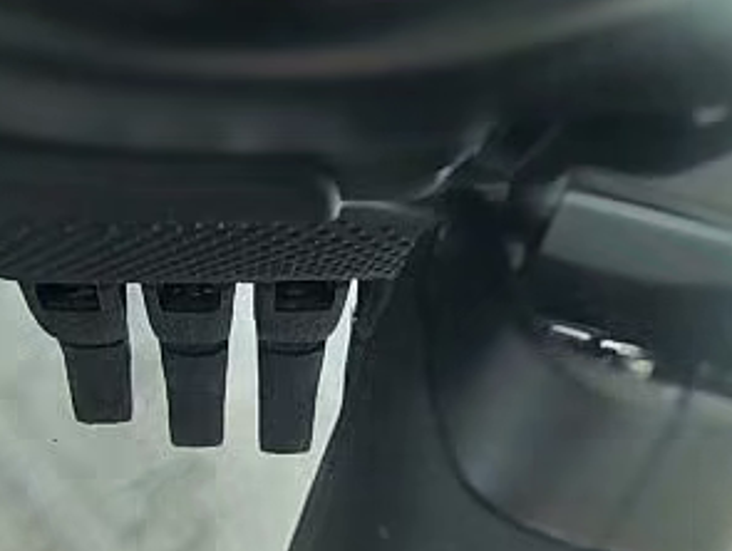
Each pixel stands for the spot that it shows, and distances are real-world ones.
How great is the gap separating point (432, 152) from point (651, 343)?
21mm

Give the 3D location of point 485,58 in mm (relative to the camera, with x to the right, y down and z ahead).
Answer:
(7, -13, 53)

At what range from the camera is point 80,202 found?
6.4 cm

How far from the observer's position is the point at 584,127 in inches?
2.27

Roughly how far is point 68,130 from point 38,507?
0.60 m

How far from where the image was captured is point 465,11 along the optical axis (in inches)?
2.03

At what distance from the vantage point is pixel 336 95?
0.179 feet

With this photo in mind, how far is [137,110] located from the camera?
0.179 ft

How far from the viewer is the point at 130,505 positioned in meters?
0.63

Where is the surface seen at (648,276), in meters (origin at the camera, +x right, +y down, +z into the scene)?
(0.019, 0.001, 0.057)

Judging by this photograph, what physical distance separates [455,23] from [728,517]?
0.133 ft

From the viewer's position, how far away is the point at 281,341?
0.447 ft

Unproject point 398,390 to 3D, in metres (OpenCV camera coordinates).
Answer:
(0.003, 0.010, 0.063)

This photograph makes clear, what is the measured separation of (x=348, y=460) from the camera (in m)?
0.07

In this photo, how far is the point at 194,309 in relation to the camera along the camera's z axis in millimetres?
142

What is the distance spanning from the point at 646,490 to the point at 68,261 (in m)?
0.06

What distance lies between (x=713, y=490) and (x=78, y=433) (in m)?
0.62
